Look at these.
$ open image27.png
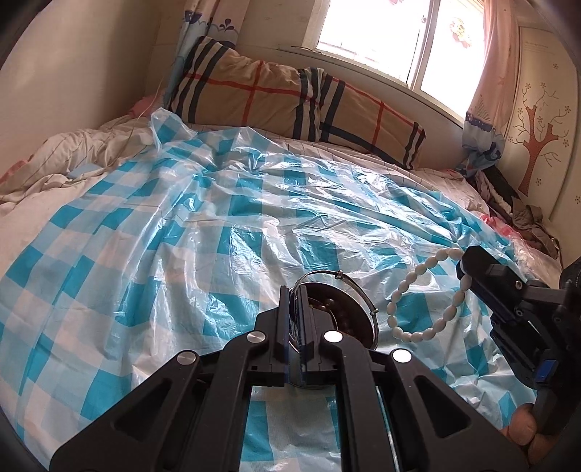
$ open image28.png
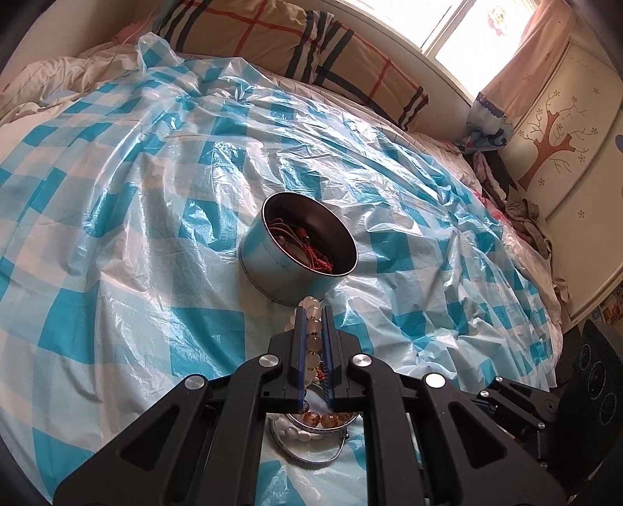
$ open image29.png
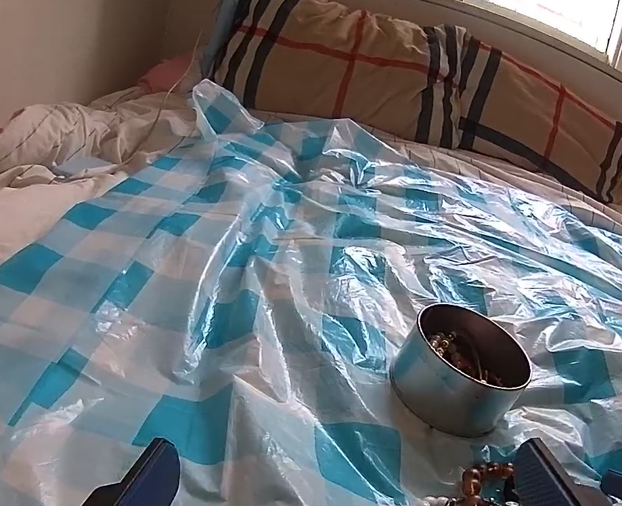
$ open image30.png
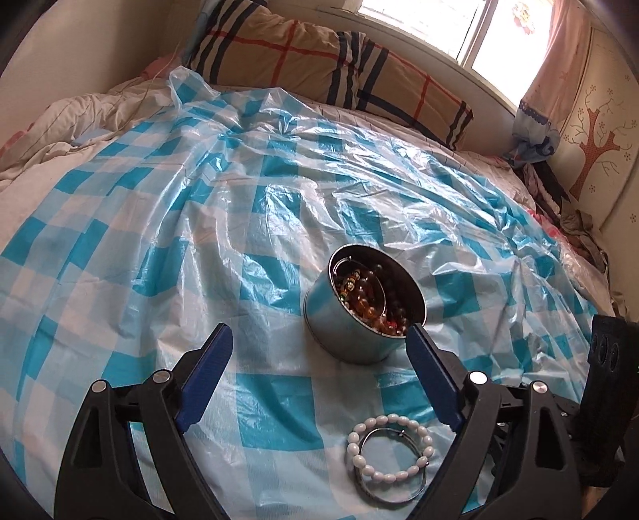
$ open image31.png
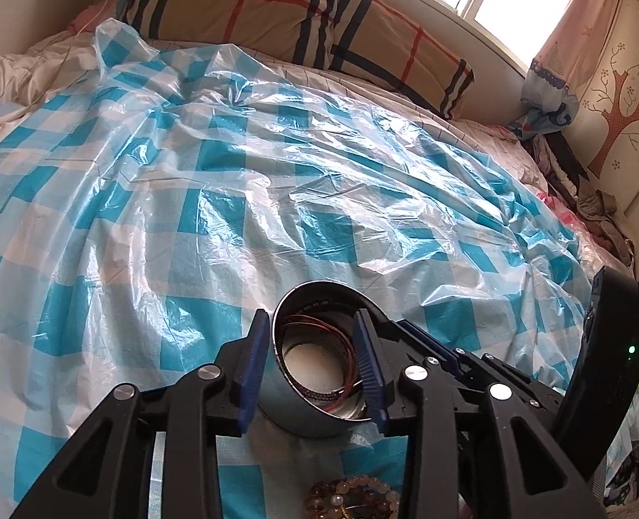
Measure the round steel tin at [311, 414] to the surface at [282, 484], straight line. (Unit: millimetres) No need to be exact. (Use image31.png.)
As the crow flies, the round steel tin at [311, 414] to the surface at [282, 484] is 56 mm.
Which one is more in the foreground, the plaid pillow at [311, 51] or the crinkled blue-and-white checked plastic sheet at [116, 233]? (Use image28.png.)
Between the crinkled blue-and-white checked plastic sheet at [116, 233] and the plaid pillow at [311, 51], the nearer to the camera turns out to be the crinkled blue-and-white checked plastic sheet.
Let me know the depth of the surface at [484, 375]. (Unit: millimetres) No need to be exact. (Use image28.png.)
The image puts the surface at [484, 375] at a depth of 215 mm.
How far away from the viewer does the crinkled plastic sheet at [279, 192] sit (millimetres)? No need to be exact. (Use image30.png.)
Seen from the camera, the crinkled plastic sheet at [279, 192] lies at a depth of 300 mm.
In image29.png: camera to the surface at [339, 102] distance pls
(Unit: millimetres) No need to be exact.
The estimated depth of the surface at [339, 102] from the camera is 970 mm.
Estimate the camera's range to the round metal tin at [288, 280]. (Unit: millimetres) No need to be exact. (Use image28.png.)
The image puts the round metal tin at [288, 280] at a depth of 184 mm.
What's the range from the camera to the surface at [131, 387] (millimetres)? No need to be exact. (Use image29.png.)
The camera's distance to the surface at [131, 387] comes out to 245 mm.
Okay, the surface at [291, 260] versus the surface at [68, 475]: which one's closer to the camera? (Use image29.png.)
The surface at [291, 260] and the surface at [68, 475] differ in depth, and the closer of them is the surface at [68, 475].
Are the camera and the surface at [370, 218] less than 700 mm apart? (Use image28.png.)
Yes.
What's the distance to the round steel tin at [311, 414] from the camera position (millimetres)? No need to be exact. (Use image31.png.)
The round steel tin at [311, 414] has a depth from the camera of 138 mm.
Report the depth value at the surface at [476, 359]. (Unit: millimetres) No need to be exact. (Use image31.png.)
As far as I can tell, the surface at [476, 359] is 159 mm from the camera.
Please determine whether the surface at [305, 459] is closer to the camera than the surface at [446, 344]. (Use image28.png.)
Yes.
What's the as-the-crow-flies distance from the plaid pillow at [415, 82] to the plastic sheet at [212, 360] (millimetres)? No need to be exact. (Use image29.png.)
The real-world distance between the plaid pillow at [415, 82] and the plastic sheet at [212, 360] is approximately 898 mm.
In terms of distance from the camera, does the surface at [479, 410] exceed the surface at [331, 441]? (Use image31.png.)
No.
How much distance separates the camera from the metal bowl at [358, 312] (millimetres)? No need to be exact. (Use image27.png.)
In camera coordinates, the metal bowl at [358, 312] has a depth of 216 mm.
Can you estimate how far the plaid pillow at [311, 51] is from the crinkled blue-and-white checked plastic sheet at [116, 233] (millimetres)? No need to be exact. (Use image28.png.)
Between the crinkled blue-and-white checked plastic sheet at [116, 233] and the plaid pillow at [311, 51], the distance is 922 mm.
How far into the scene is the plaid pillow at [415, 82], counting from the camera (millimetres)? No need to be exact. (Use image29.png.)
The distance between the lens and the plaid pillow at [415, 82] is 956 mm.
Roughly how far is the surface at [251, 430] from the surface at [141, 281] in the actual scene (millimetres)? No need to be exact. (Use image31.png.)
Between the surface at [251, 430] and the surface at [141, 281], the distance is 123 mm.
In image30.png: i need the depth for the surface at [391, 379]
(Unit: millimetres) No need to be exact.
The z-distance from the camera to the surface at [391, 379] is 185 mm.
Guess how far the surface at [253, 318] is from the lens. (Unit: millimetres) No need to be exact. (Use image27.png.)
The estimated depth of the surface at [253, 318] from the camera is 216 mm.
